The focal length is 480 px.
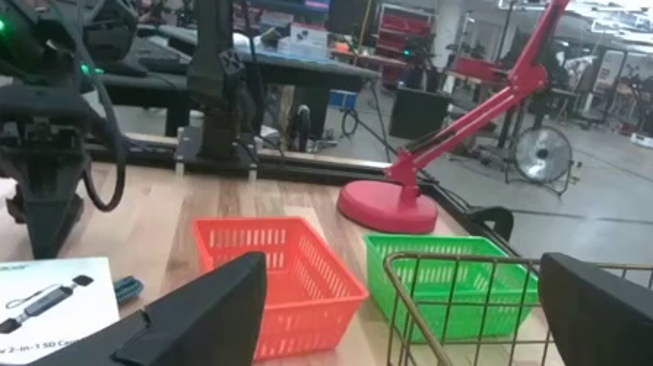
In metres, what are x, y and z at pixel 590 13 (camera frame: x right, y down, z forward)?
(2.517, -1.614, 4.339)

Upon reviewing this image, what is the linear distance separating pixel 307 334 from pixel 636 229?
3.729m

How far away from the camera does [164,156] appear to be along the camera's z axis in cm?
73.4

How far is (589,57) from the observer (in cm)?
445.2

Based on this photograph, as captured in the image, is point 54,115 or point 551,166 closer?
point 54,115

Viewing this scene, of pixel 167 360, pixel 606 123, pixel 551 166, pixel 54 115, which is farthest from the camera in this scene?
pixel 606 123

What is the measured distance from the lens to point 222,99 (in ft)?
2.260

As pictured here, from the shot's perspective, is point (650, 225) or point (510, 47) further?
point (510, 47)

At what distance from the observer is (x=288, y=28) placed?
131.6cm

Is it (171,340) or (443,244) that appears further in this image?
(443,244)

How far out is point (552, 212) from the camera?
340.9cm

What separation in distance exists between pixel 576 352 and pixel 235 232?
0.399m

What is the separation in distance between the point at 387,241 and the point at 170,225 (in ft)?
0.829

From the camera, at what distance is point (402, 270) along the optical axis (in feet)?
1.533

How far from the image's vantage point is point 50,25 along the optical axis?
0.433 meters

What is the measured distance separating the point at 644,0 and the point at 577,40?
2.087ft

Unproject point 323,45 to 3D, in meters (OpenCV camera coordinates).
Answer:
(-0.006, -0.394, 1.371)

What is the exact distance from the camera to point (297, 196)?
71.8 cm

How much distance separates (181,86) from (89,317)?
0.843 m

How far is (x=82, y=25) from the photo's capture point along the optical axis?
459 millimetres

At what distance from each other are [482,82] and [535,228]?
1.797 metres

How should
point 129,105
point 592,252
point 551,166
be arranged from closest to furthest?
point 129,105 < point 592,252 < point 551,166

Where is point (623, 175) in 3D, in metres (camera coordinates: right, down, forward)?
(2.968, -0.073, 4.525)
